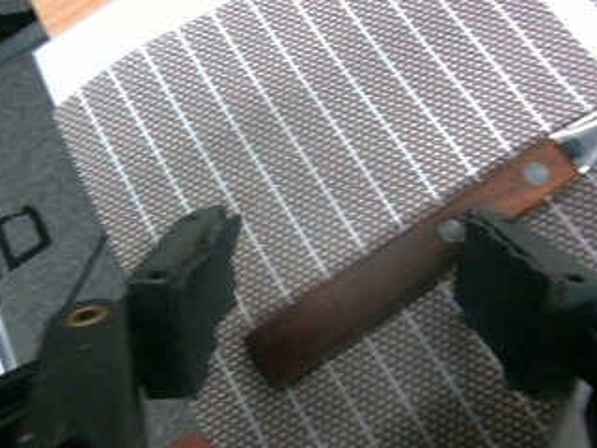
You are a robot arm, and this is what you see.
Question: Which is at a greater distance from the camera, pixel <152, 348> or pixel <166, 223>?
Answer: Pixel <166, 223>.

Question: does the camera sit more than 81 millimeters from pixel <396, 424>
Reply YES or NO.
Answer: YES.

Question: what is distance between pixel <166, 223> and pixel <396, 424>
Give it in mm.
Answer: Approx. 85 millimeters.

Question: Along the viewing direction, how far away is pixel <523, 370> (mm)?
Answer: Approx. 70 millimeters.

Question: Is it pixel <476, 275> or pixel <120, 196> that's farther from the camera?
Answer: Pixel <120, 196>.

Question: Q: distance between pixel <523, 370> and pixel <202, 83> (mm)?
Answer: Approx. 116 millimeters.

